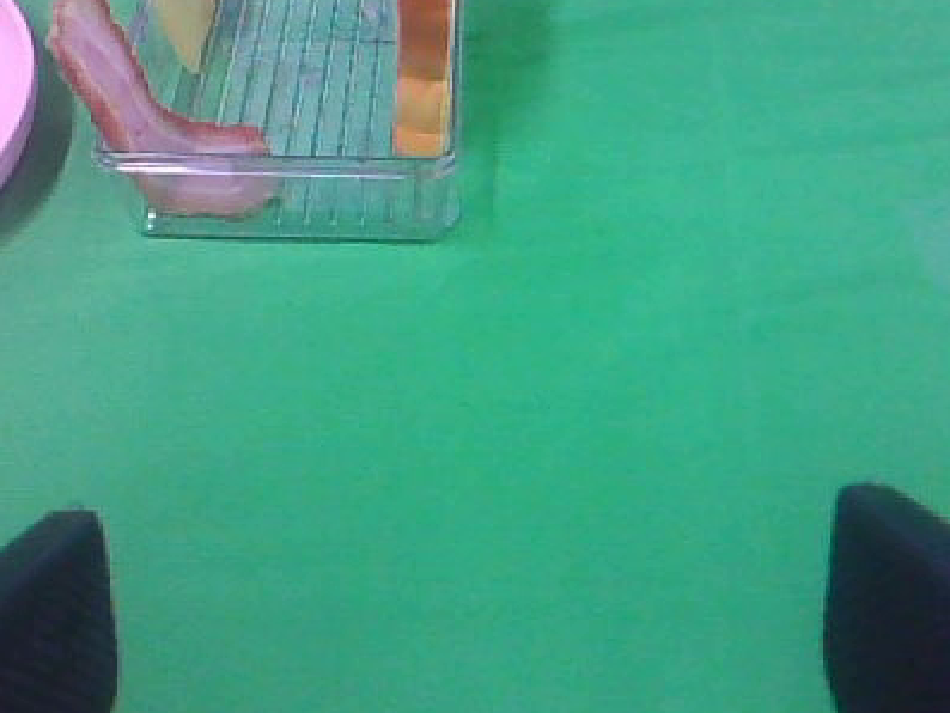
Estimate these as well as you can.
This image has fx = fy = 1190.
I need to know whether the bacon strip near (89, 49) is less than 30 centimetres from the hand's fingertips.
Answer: No.
